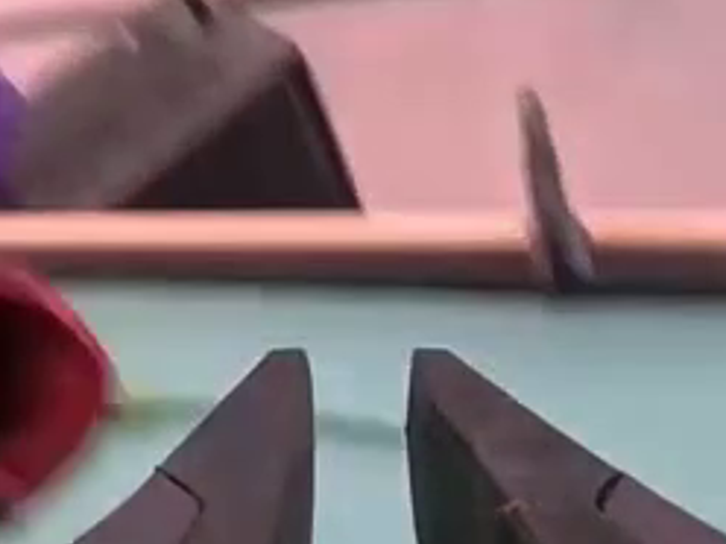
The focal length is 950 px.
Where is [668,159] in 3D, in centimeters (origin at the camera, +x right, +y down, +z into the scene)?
(46.6, -17.5, 149.4)

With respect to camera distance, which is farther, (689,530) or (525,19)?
(525,19)

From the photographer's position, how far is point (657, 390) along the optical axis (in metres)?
0.366

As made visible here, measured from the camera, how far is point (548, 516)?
0.069m

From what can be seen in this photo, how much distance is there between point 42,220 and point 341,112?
1257mm

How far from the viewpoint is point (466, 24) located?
178.0 centimetres

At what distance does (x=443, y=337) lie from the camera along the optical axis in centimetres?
40.3

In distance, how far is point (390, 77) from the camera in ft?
5.718

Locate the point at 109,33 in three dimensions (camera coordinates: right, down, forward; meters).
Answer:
(-0.296, -0.278, 1.066)

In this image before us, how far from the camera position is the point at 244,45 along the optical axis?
39.16 inches

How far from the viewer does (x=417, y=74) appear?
5.681 feet

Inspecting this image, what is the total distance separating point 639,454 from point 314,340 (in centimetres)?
14.2

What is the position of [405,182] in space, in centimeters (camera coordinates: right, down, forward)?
(6.7, -15.0, 158.7)

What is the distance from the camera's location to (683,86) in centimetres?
157.4

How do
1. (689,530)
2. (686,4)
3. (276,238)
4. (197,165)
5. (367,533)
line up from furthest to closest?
(686,4)
(197,165)
(276,238)
(367,533)
(689,530)

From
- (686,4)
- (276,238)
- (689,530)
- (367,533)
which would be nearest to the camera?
(689,530)

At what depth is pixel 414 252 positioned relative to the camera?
16.41 inches

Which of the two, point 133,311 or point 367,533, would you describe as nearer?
point 367,533

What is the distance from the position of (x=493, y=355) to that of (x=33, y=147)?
28.83 inches

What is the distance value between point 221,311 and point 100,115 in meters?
0.616

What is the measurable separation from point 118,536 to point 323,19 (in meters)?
1.897

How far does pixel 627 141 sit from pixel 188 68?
80.7 centimetres
